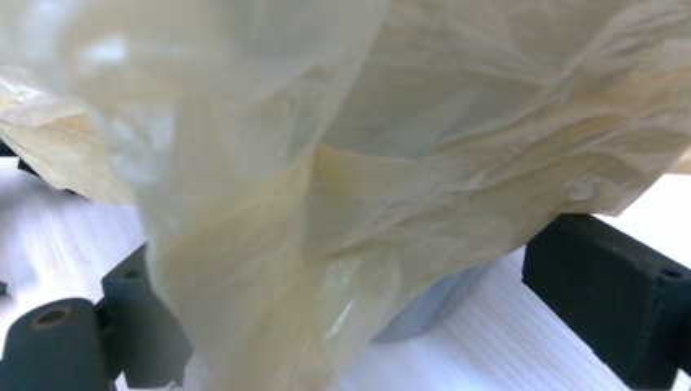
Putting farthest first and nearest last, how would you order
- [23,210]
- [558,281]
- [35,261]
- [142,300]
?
[23,210], [35,261], [558,281], [142,300]

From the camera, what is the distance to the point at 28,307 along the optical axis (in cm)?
21.3

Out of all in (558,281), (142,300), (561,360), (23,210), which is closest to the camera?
(142,300)

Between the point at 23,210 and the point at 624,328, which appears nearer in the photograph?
the point at 624,328

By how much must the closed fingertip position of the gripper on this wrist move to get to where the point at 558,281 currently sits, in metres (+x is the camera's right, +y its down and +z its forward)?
(0.042, 0.014, -0.028)

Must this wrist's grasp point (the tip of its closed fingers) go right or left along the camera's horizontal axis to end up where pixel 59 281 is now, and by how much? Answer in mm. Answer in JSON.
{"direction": "left", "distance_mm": 190}

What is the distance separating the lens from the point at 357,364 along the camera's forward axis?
188 millimetres

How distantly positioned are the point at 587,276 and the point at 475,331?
135 mm

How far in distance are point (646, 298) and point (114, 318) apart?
0.322 feet

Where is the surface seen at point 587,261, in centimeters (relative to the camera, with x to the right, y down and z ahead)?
(5.2, 1.4, 7.6)

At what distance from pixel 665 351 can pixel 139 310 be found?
98 millimetres

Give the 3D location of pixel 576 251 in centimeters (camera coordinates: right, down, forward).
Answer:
(5.2, 1.3, 7.9)

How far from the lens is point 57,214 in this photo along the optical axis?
25.6 cm

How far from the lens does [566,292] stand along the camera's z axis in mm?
83

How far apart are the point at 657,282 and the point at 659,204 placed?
248mm

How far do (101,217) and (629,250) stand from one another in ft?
0.968

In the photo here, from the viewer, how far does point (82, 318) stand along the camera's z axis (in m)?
0.059

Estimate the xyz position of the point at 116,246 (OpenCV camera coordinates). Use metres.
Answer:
(-0.154, 0.035, 0.237)

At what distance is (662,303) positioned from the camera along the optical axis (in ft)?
0.208

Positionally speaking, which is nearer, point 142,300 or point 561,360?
point 142,300

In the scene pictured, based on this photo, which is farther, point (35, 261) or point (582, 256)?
point (35, 261)

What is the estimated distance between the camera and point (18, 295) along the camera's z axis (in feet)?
0.715

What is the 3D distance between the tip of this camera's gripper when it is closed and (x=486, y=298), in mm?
134

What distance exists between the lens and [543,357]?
7.39 inches

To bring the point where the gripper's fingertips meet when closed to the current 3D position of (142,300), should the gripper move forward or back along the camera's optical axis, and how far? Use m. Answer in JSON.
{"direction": "back", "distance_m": 0.049}

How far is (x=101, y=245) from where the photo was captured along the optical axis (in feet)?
0.782

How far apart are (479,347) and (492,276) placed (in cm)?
4.6
